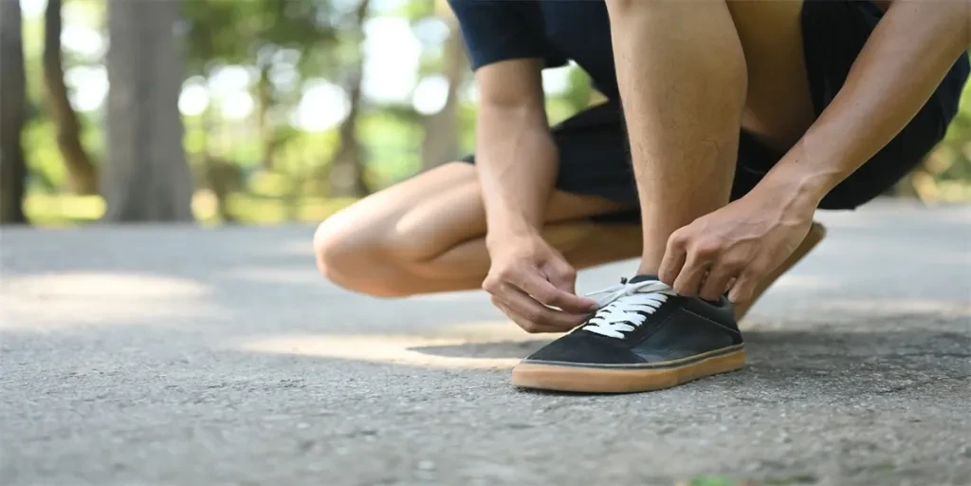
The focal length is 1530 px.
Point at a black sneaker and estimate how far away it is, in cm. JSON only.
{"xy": [639, 343], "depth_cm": 173.4}
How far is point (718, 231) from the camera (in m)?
1.691
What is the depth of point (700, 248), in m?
1.695
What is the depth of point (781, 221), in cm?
170.9
